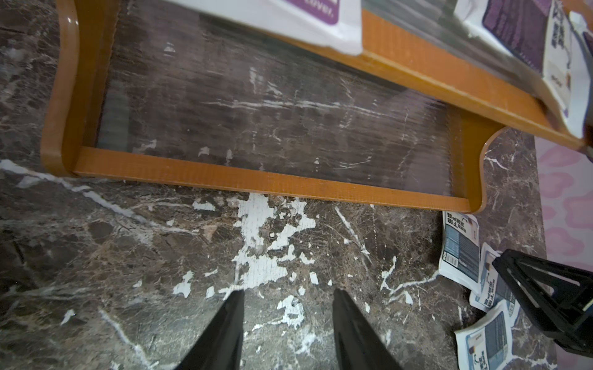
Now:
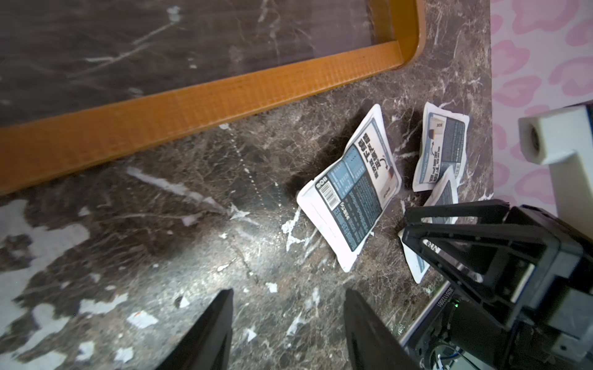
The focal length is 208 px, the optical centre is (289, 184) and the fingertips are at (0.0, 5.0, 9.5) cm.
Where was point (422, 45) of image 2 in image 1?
[483, 206]
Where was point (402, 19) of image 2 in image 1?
[471, 190]
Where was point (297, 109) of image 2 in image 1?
[404, 212]
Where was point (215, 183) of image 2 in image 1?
[360, 229]
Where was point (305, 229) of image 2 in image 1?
[393, 282]
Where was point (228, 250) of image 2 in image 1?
[355, 267]
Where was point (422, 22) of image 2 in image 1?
[484, 194]
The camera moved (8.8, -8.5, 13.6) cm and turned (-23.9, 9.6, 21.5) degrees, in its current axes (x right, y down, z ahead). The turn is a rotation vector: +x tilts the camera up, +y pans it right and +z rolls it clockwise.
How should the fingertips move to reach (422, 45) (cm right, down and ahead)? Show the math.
In image 1: (483, 206)
Lens distortion: small, but non-square pixels can throw off triangulation
Depth by eye: about 17.3 cm
Right of the camera: about 11.1 cm
Down from the camera: about -10.9 cm
Offset = (right, down, depth) - fingertips = (11.1, -10.9, 17.3) - (0.0, 5.0, 9.5) = (11.1, -15.9, 7.8) cm
If I closed now, would that point be between the fingertips? no
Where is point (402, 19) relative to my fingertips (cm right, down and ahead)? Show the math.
In image 1: (471, 190)
Lens distortion: small, but non-square pixels can throw off triangulation
Depth by eye: about 17.1 cm
Right of the camera: about 9.3 cm
Down from the camera: about -12.8 cm
Offset = (right, down, depth) - fingertips = (9.3, -12.8, 17.1) - (0.0, 5.0, 9.5) = (9.3, -17.8, 7.6) cm
If I closed now, would that point be between the fingertips? no
